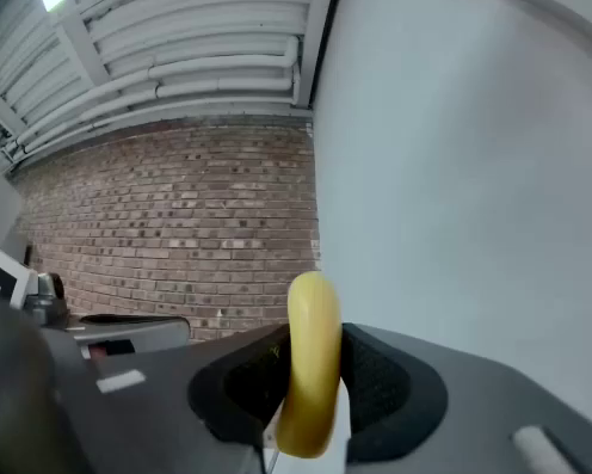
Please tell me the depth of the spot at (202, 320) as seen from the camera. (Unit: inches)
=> Around 31.3 inches.
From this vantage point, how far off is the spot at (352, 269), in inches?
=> Around 20.6 inches.
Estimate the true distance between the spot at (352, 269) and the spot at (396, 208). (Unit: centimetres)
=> Around 26.2 centimetres.
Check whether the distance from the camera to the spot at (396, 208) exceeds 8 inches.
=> Yes.
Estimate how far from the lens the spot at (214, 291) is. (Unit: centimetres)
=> Around 83.6 centimetres.
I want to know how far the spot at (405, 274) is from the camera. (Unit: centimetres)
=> Around 28.9 centimetres.
